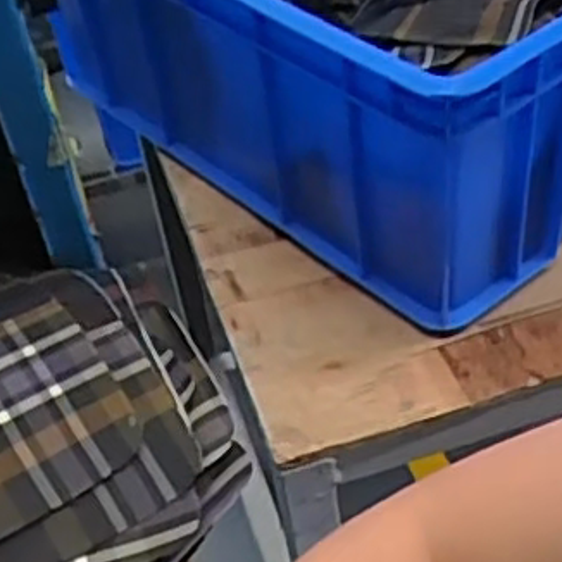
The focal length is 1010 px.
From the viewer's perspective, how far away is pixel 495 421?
66.3 centimetres

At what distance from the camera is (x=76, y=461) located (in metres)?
0.48

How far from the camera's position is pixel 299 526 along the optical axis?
0.67 meters

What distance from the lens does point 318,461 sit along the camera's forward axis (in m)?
0.64

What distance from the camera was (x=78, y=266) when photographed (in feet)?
1.89

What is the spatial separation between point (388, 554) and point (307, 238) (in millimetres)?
412

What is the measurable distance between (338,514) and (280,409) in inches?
3.25

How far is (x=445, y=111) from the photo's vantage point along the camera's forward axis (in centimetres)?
58.2

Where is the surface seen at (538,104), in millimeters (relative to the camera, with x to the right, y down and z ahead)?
(162, -110, 633)

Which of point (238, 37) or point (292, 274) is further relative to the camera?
point (292, 274)

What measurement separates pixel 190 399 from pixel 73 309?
79 mm

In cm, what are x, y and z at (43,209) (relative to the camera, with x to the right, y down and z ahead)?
(-12.8, -3.8, 56.5)

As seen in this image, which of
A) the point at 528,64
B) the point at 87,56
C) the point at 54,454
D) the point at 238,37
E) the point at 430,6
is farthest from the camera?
the point at 87,56

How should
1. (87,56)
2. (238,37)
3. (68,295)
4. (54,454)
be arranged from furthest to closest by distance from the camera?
1. (87,56)
2. (238,37)
3. (68,295)
4. (54,454)

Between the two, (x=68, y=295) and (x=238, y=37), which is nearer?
(x=68, y=295)

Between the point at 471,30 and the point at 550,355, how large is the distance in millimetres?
237

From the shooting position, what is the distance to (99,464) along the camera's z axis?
19.03 inches

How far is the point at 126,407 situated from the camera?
19.68 inches

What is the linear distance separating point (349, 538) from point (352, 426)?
9.88 inches

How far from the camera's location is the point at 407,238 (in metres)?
0.80

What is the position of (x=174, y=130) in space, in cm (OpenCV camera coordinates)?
(-8.7, -12.5, 86.3)

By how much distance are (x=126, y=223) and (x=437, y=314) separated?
3.822ft
